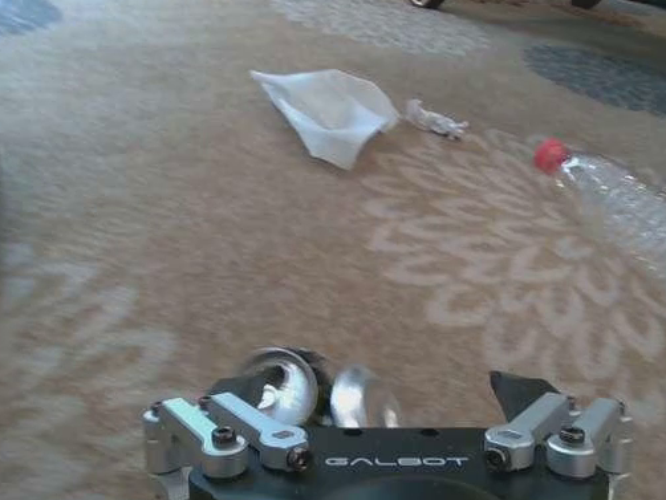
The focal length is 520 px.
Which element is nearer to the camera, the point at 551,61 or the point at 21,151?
the point at 21,151

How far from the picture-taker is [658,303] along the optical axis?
0.41 m

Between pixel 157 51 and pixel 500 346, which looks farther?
pixel 157 51

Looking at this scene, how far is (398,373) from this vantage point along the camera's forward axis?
1.032ft

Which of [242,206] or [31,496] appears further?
[242,206]

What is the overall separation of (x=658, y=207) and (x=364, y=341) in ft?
0.95

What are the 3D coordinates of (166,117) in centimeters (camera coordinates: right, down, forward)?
(-17.4, -13.9, 55.4)

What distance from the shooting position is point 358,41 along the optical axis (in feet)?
2.91

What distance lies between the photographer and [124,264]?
14.21 inches

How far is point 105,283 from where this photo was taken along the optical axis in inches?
13.54

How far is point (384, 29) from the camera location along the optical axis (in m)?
0.97

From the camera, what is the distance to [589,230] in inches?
19.05

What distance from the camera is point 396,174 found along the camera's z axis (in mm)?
522

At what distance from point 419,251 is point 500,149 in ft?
0.86

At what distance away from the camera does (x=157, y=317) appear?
32.6 cm

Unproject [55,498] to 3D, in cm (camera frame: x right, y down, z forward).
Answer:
(-12.3, 11.0, 23.0)

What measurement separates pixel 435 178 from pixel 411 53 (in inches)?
17.38

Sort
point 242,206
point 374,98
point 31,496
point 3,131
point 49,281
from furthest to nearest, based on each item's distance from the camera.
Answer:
1. point 374,98
2. point 3,131
3. point 242,206
4. point 49,281
5. point 31,496

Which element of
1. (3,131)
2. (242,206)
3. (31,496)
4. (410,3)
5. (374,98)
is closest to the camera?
(31,496)

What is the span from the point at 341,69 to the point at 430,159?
27.8cm

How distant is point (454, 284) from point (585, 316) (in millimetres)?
102

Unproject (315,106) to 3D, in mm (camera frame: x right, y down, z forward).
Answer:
(-19, -155, 566)

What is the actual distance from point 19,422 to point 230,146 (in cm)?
32.8
